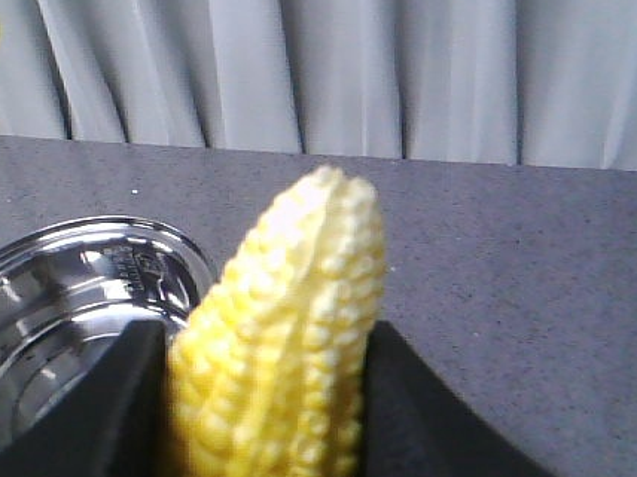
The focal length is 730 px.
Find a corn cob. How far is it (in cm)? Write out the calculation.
Location: (256, 467)
Endpoints: (168, 363), (360, 378)
Apparent size = sqrt((360 - 168)^2 + (378 - 363)^2) = 193 px
True size ≈ 2.9 cm
Distance from the camera = focal length * true size / apparent size = 730 * 2.9 / 193 = 11.0 cm
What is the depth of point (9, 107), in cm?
98.1
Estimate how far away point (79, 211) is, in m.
0.839
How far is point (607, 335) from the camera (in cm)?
59.7
